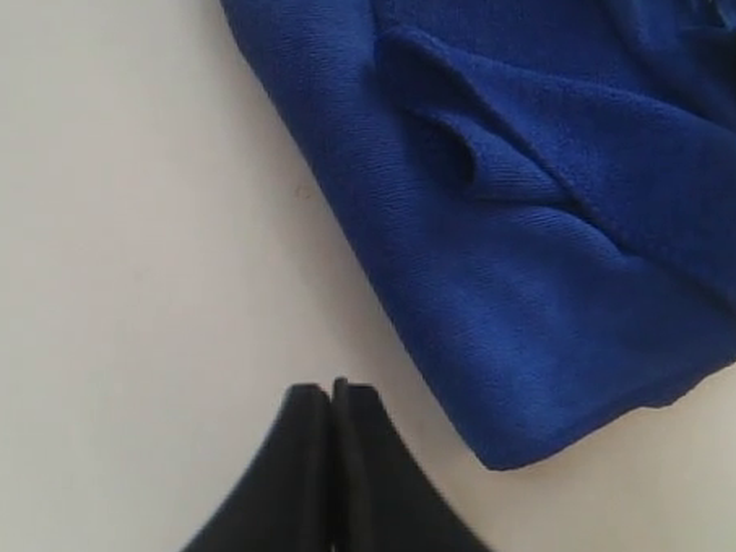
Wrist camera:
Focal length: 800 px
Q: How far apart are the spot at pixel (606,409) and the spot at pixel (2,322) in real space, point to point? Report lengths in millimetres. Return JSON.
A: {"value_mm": 193}
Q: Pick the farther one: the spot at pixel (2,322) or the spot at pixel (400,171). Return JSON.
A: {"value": "spot at pixel (400,171)"}
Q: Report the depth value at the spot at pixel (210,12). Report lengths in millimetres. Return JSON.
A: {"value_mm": 254}
